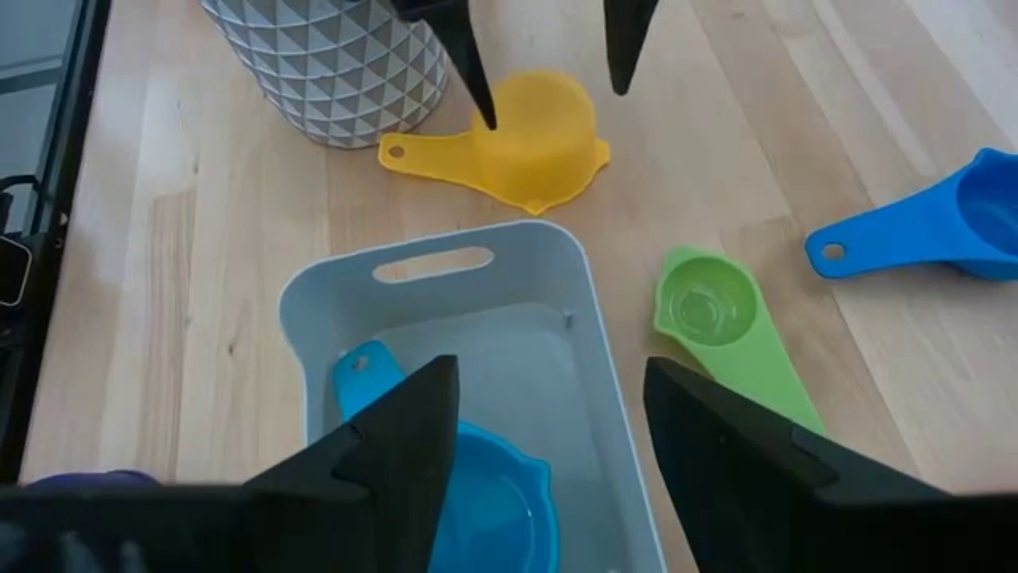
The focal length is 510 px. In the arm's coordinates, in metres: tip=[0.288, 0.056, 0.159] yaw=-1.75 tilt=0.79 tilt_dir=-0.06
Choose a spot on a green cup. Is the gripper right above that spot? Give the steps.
Green cup: at (724, 325)
Spot straight below the gripper: (576, 460)
Offset right in the image ~ 0.083 m
Offset up in the image ~ 0.066 m
Image right, in the arm's axes = (cos(yaw), sin(yaw)) = (cos(-1.75), sin(-1.75)) = (-0.178, -0.984)
Image up, in the arm's axes = (-sin(yaw), cos(yaw)) = (0.984, -0.178)
Move = offset right * image right + offset up * image up = 0.083 * (-0.178, -0.984) + 0.066 * (0.984, -0.178) = (0.050, -0.093) m
New position = tip + move = (0.288, 0.056) + (0.050, -0.093) = (0.338, -0.037) m
Length of the move = sqrt(0.050**2 + (-0.093)**2) = 0.106 m
Lined up (within 0.02 m)? 0.106 >= 0.02, so no
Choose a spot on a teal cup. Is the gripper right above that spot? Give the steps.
Teal cup: at (476, 494)
Spot straight below the gripper: (576, 460)
Offset right in the image ~ -0.050 m
Offset up in the image ~ -0.016 m
Image right, in the arm's axes = (cos(yaw), sin(yaw)) = (cos(-1.75), sin(-1.75)) = (-0.178, -0.984)
Image up, in the arm's axes = (-sin(yaw), cos(yaw)) = (0.984, -0.178)
Move = offset right * image right + offset up * image up = -0.050 * (-0.178, -0.984) + (-0.016) * (0.984, -0.178) = (-0.007, 0.052) m
New position = tip + move = (0.288, 0.056) + (-0.007, 0.052) = (0.281, 0.108) m
Length of the move = sqrt((-0.007)**2 + 0.052**2) = 0.052 m
Lined up (within 0.02 m)? 0.052 >= 0.02, so no
